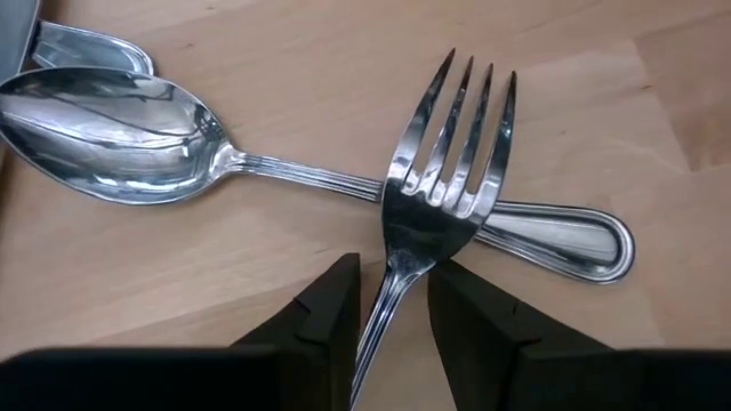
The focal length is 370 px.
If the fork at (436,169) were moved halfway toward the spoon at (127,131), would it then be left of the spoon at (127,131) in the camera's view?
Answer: No.
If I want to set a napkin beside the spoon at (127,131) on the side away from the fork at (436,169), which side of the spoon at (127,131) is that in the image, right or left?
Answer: Left.
